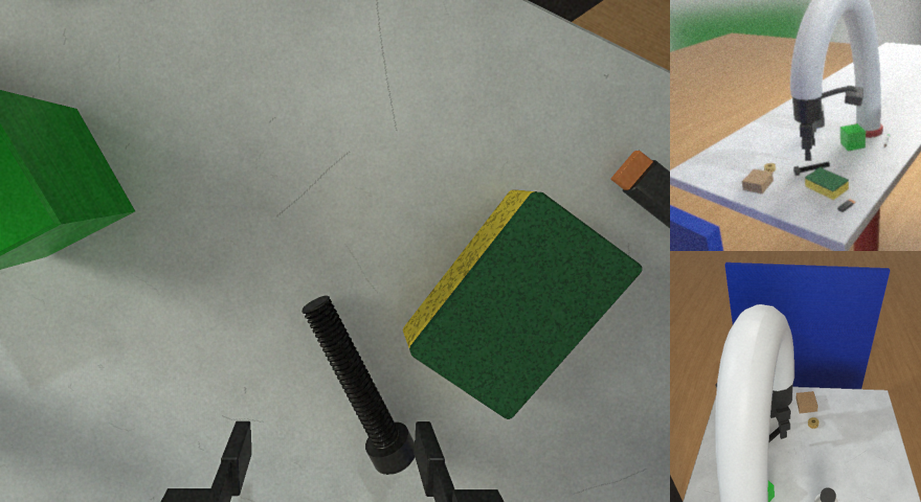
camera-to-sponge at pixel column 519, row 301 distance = 173 millimeters
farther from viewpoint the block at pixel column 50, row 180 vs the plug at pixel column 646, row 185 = the plug
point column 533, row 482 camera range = 223 millimeters
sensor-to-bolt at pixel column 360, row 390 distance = 194 millimeters
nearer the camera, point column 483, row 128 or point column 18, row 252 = point column 18, row 252
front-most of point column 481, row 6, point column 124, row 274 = point column 481, row 6
